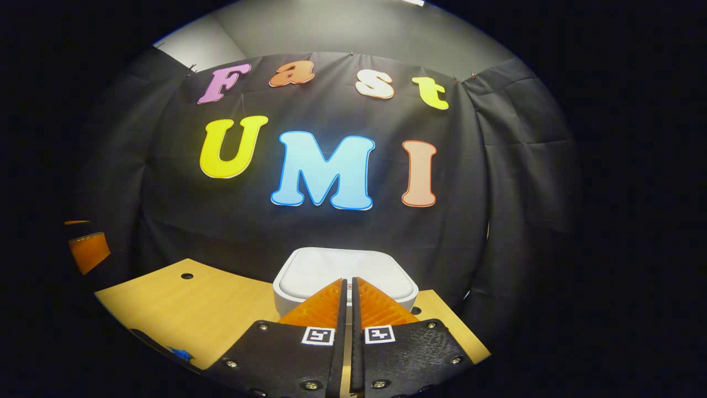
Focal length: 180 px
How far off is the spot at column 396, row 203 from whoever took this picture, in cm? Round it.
Estimated at 65 centimeters.

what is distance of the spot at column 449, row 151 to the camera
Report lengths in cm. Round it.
It's about 68 centimeters away.

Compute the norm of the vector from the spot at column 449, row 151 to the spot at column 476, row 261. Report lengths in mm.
Just about 626 millimeters.

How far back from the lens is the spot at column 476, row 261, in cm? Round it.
It's about 67 centimeters away.

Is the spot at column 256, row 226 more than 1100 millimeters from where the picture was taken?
No

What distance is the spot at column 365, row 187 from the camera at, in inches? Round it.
That's 24 inches.

